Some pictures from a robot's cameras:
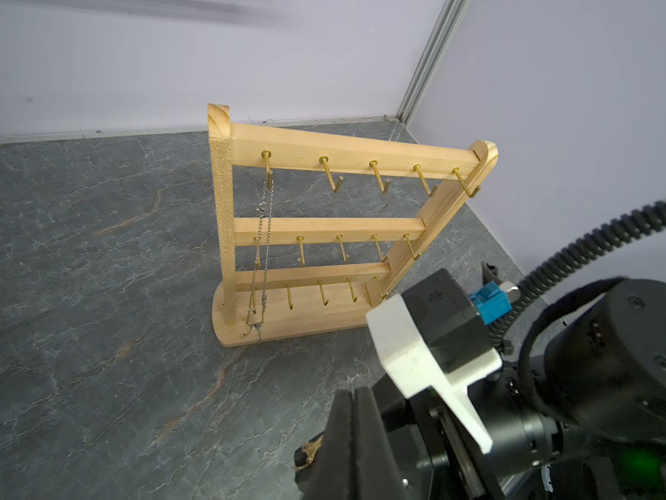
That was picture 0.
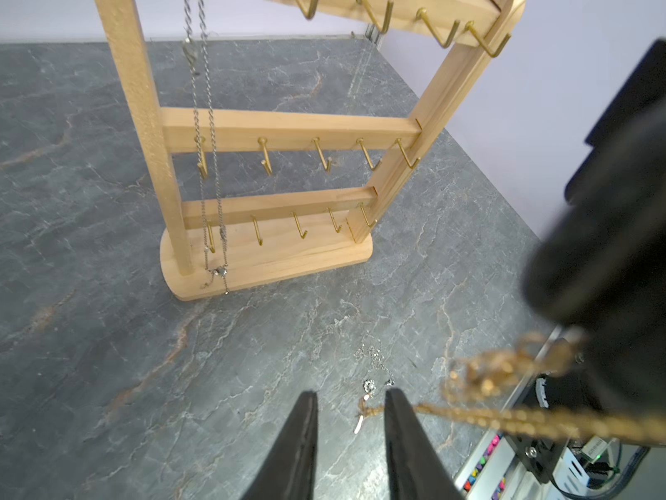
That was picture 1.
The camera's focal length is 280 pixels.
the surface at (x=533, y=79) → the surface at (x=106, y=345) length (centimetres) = 74.0
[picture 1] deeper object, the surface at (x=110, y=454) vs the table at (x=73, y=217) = table at (x=73, y=217)
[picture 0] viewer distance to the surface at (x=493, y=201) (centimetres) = 67.2
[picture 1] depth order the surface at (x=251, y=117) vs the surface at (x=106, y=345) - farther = surface at (x=106, y=345)
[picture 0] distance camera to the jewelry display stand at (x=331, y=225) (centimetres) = 27.9
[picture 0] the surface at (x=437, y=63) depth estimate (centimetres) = 72.1
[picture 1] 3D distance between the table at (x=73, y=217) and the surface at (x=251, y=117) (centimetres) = 25.2
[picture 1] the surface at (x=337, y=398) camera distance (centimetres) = 30.1
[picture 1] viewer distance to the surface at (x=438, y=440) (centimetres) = 31.4
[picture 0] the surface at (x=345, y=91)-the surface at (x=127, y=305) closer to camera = surface at (x=127, y=305)
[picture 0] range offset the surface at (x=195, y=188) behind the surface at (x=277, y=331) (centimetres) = 10.4
